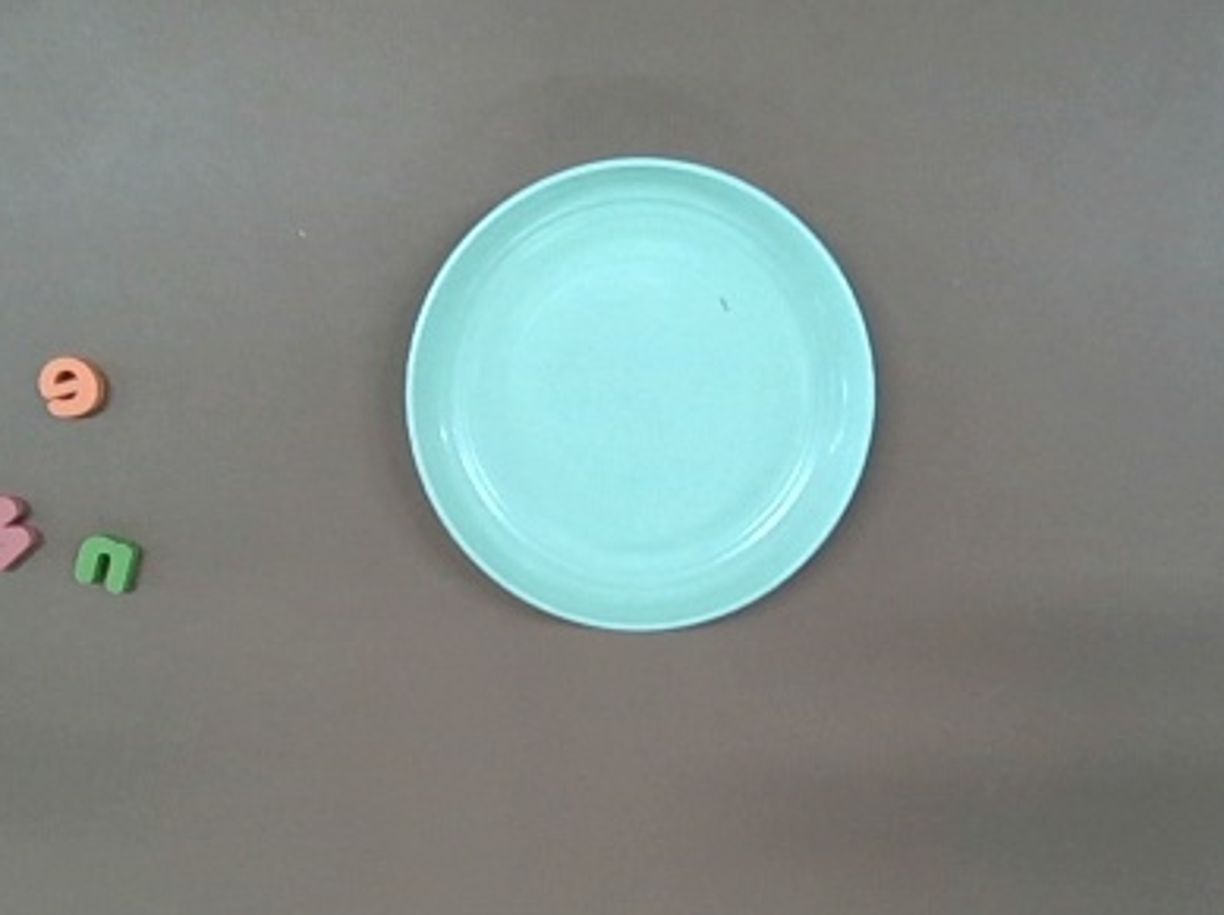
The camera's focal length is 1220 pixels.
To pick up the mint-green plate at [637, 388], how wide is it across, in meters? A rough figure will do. about 0.20 meters
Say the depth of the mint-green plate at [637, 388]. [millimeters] about 536 millimeters
